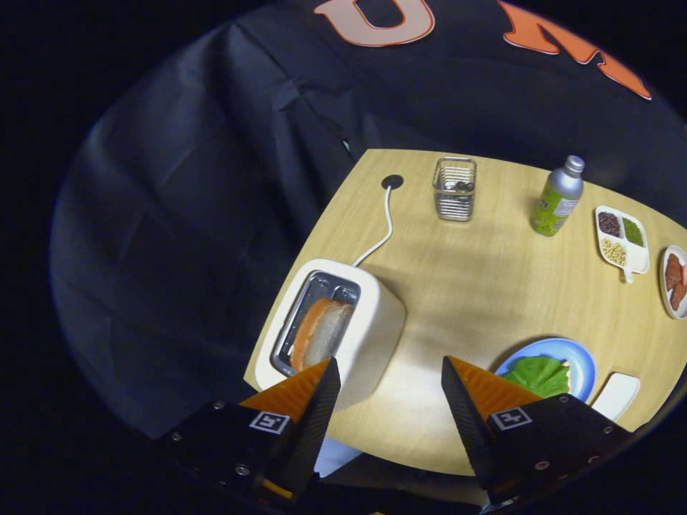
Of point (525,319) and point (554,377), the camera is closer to point (554,377).
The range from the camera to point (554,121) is 282mm.
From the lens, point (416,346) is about 356mm away.
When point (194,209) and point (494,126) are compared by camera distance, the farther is point (194,209).
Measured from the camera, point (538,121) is 322mm away.
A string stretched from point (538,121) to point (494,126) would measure 141mm.
